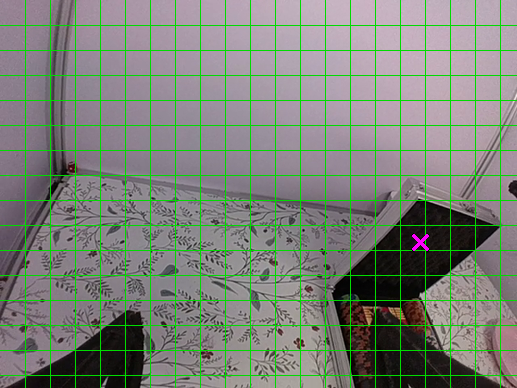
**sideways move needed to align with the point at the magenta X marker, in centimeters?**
right by 22.4 cm

